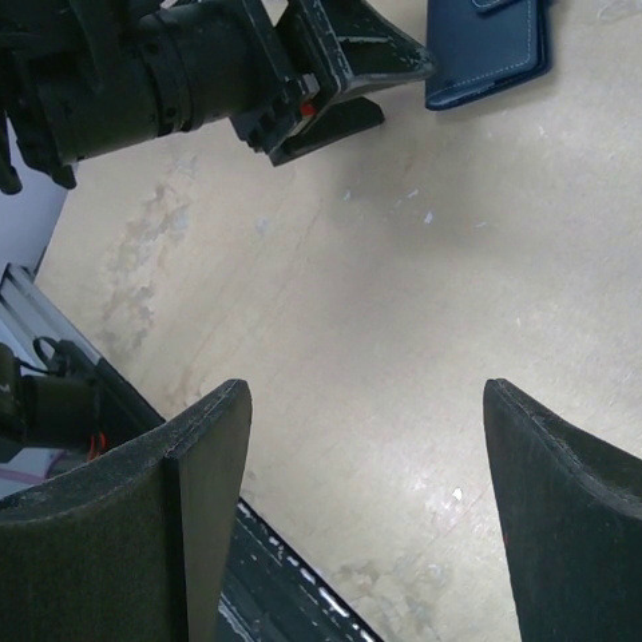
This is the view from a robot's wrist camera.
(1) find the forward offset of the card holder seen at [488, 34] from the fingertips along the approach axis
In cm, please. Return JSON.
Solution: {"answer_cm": 26.2}
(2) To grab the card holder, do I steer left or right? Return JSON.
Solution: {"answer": "right"}
